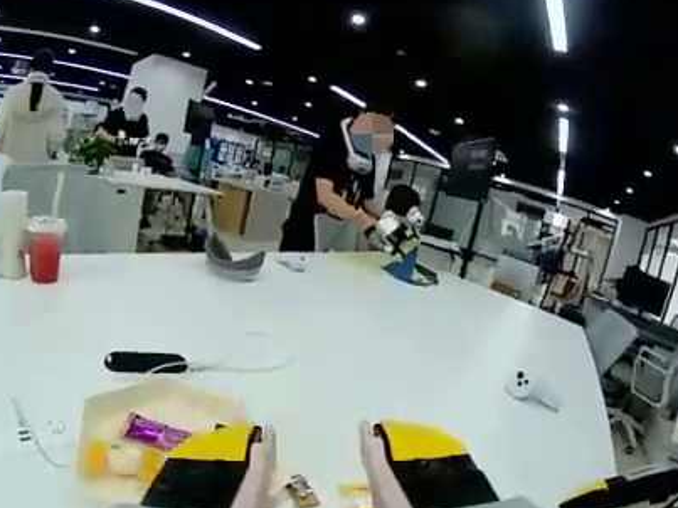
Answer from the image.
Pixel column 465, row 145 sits 203 centimetres from the camera.
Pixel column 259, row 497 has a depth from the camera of 7 centimetres.
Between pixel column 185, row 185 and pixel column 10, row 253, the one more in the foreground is pixel column 10, row 253.
